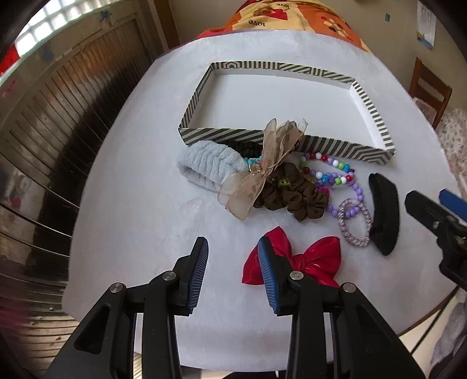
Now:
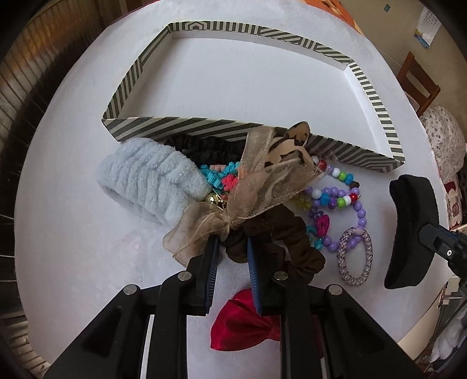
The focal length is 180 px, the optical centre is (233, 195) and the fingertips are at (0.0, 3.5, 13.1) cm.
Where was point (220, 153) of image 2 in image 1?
[255, 151]
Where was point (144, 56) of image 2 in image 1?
[199, 89]
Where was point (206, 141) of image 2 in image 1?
[246, 144]
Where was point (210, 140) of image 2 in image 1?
[249, 143]
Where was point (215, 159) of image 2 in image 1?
[252, 155]
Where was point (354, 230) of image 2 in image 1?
[350, 200]
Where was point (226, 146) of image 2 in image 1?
[259, 147]
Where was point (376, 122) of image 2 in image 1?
[373, 126]
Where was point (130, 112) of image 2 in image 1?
[195, 125]
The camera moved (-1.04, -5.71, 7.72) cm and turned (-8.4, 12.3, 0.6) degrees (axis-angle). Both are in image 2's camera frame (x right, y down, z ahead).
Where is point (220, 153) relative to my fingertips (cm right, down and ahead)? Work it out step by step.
Match in image 1: (255, 151)
Lens distortion: small
Corrected for the turn = (255, 151) rotated by (8.4, -12.3, -0.6) degrees = (216, 122)
Disparity in y = 122 - 153 = -31 px
Pixels from centre = 122 - 195 = -73 px
Depth = (focal length * move down - pixels from centre * move ahead) / disparity = (180 * (-5.71) - (-73) * 7.72) / (-31) = (-1027.8 - (-563.56)) / (-31) = -464.24 / (-31) = 15.0 cm
Right of the camera = (x - centre x) * depth / focal length = (220 - 233) * 15.0 / 180 = -1.1 cm
Down from the camera = (y - centre y) * depth / focal length = (153 - 195) * 15.0 / 180 = -3.5 cm
Offset = (right, down, depth) - fingertips = (-1.1, -3.5, 15.0) - (0.0, 3.5, 13.1) = (-1.1, -7.0, 1.9) cm
Between the fingers? no
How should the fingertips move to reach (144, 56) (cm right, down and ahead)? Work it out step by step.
Match in image 1: (199, 89)
Lens distortion: too large to triangulate
Depth by eye ~ 14.7 cm
Right of the camera ~ -10.7 cm
Down from the camera ~ -16.8 cm
Offset = (right, down, depth) - fingertips = (-10.7, -16.8, 14.7) - (0.0, 3.5, 13.1) = (-10.7, -20.3, 1.6) cm
Between the fingers? no
